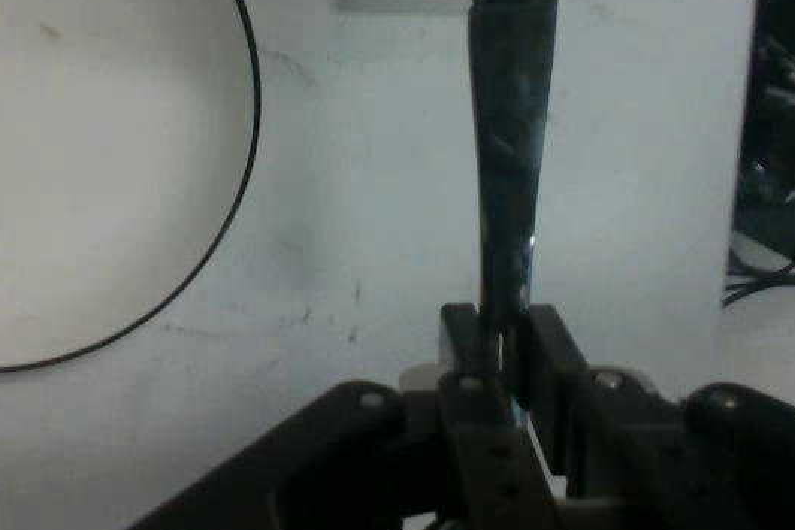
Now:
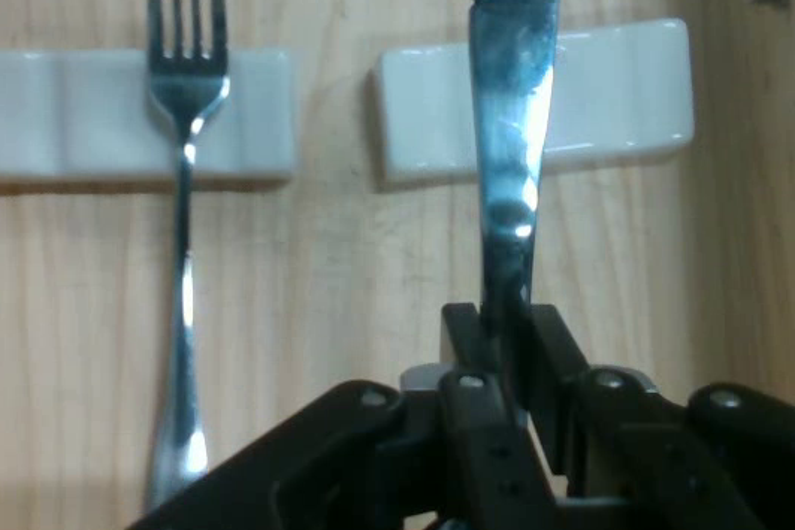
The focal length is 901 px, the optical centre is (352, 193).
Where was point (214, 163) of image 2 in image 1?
out of view
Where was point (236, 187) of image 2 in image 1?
out of view
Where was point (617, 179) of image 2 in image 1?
out of view
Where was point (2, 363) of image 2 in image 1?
out of view
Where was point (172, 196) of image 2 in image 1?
out of view
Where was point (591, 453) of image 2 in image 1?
on the gripper
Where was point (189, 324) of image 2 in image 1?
out of view
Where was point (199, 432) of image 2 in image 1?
out of view
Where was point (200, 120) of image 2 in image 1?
out of view
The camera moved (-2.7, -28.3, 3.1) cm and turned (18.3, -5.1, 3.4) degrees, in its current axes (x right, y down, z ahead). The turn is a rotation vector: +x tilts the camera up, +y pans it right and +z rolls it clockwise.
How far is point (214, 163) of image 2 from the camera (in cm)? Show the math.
In image 1: out of view, so can't triangulate
Estimated depth ≈ 31.6 cm
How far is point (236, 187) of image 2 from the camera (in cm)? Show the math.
In image 1: out of view, so can't triangulate
Estimated depth ≈ 32.9 cm
